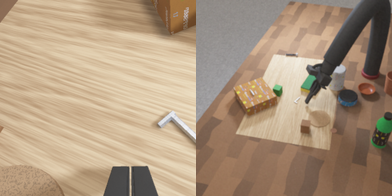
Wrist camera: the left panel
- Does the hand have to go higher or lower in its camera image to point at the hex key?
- Up, toward the hex key.
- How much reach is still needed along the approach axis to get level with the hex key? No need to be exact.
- Estimated 20mm.
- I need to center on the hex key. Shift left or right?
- Right, as far as I can tell.
